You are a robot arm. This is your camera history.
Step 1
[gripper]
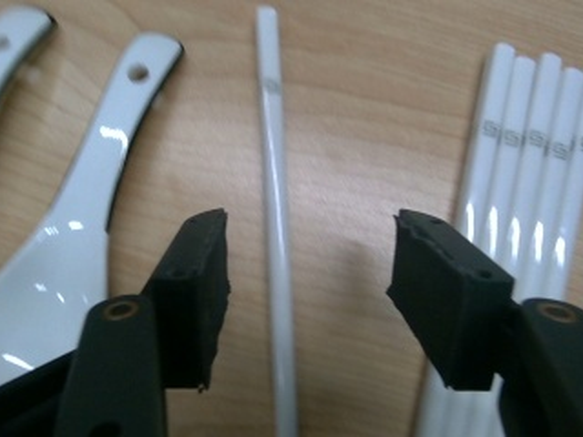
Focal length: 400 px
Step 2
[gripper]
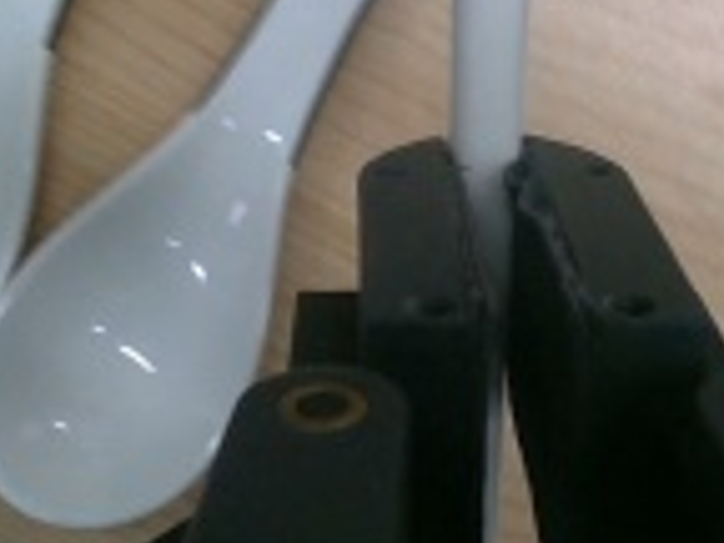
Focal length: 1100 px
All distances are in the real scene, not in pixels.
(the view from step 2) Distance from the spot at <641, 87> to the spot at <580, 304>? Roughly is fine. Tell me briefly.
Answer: I'd say 12 cm.
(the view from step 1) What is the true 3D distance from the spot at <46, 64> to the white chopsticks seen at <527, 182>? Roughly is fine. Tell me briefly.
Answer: About 16 cm, straight-line.
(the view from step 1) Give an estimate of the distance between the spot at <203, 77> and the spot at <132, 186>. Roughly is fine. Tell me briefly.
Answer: Close to 4 cm.
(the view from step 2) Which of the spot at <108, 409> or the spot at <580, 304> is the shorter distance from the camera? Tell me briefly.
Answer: That's the spot at <580, 304>.
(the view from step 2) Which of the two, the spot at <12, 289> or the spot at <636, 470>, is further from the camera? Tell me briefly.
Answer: The spot at <12, 289> is the farther one.
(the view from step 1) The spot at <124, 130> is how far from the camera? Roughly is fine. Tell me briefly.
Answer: I'd estimate 12 cm.
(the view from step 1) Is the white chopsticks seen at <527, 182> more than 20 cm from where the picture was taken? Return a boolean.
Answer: False
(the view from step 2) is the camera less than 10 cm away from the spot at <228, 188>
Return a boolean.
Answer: False
